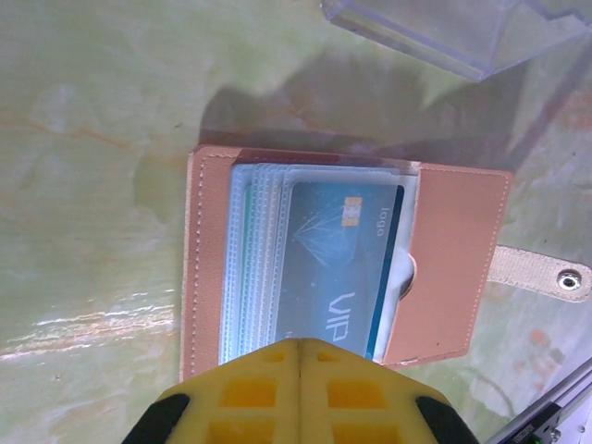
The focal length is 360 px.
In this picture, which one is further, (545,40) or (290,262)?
(545,40)

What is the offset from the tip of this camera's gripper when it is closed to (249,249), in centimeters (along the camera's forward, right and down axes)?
(2.4, -1.6, -2.1)

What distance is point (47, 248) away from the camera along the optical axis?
3.74 inches

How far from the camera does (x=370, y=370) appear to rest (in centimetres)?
7.3

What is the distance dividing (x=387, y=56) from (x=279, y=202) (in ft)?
0.256

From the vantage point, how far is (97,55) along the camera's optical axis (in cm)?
9.1

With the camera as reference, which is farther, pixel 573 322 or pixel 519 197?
pixel 573 322

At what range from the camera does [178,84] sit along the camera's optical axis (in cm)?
10.3

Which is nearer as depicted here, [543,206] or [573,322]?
[543,206]

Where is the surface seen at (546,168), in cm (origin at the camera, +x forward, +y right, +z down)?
(26.1, 18.1, -3.8)

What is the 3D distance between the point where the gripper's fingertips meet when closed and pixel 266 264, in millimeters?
34

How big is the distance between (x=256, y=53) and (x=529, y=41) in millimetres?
178

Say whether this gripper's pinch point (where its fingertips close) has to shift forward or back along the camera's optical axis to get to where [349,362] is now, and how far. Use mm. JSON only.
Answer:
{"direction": "back", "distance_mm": 19}

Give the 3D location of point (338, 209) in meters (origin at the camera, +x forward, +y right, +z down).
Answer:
(0.130, 0.015, -0.004)

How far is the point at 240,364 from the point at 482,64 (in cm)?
18.6

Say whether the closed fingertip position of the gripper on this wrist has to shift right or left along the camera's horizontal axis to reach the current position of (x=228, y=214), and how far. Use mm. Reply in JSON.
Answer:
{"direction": "left", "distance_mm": 23}

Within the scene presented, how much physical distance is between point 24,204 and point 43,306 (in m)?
0.028

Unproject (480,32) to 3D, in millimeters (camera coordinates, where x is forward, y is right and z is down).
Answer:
(175, 90, -92)

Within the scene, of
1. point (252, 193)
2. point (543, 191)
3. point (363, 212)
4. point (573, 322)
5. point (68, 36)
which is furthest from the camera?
point (573, 322)

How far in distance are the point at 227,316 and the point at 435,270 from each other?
4.11 inches

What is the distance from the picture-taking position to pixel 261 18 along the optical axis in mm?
112

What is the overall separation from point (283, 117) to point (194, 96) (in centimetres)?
3.2

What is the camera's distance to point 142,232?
0.108 m

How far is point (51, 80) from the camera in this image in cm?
8.7

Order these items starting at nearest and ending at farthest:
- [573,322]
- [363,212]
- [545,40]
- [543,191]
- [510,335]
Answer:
[363,212]
[545,40]
[543,191]
[510,335]
[573,322]

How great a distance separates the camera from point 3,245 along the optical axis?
0.089 m

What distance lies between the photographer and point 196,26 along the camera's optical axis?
102mm
